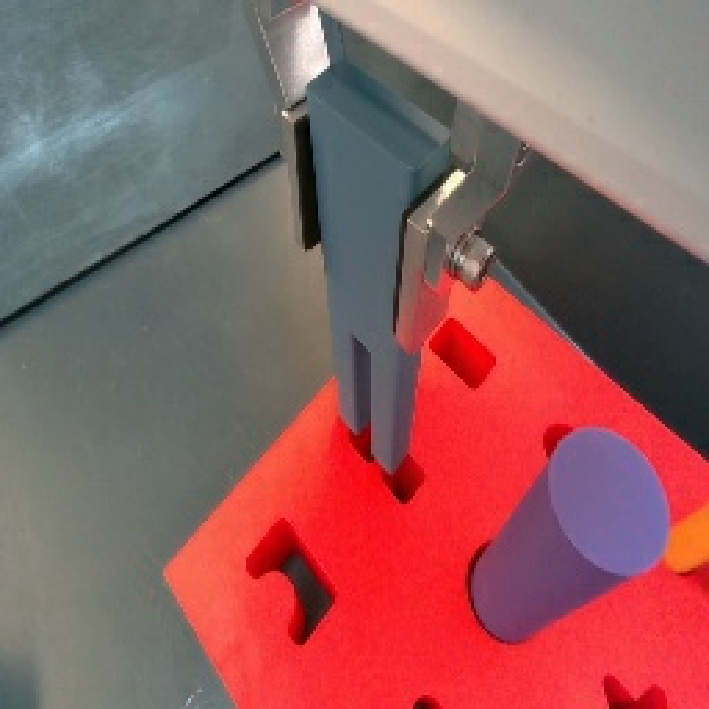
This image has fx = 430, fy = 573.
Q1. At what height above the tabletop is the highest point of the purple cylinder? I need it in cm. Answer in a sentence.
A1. Its top is 15.0 cm up.

